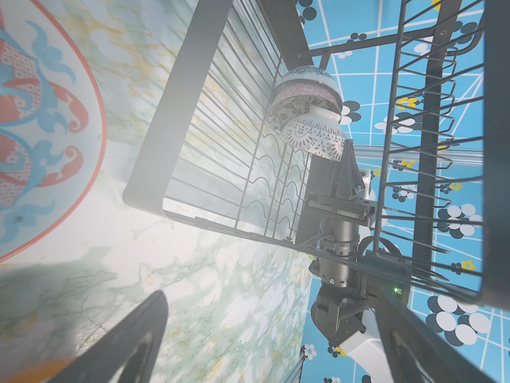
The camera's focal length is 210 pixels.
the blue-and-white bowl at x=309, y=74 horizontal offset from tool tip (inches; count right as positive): 2.4
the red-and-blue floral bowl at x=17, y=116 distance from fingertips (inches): 6.6
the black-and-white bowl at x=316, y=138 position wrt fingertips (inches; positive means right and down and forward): 2.7, 0.0, 9.2
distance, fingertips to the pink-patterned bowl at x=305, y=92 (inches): 11.0
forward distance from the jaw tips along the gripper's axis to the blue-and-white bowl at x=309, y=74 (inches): 11.4
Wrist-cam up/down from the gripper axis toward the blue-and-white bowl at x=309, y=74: up
